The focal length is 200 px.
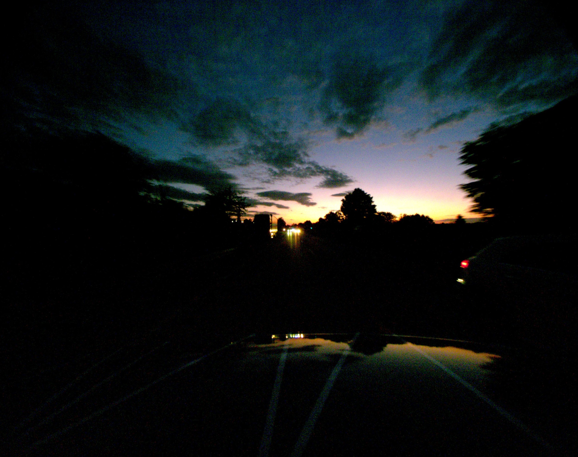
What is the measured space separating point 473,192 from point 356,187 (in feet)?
133

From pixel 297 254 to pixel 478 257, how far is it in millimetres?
10287

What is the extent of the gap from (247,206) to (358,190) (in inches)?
1382

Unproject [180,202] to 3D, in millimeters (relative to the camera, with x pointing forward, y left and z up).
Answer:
(27190, 14643, 3736)

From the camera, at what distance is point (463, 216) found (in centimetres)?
3418

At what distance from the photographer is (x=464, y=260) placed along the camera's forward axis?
311 centimetres

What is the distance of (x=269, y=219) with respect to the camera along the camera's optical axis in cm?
2987

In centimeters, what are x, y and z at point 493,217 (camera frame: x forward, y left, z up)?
(2083, -2089, 133)

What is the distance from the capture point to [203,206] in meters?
39.2

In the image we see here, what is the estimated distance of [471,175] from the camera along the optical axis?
2071cm

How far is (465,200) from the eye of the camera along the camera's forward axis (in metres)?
22.2

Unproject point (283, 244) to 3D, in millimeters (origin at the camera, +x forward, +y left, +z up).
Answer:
(21478, 691, -1453)

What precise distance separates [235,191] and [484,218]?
38.7m

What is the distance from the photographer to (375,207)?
63.3m

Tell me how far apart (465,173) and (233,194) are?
3654cm

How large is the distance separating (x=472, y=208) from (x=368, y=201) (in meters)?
38.1

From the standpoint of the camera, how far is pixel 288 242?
78.1 feet

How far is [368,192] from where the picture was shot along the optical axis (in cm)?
6169
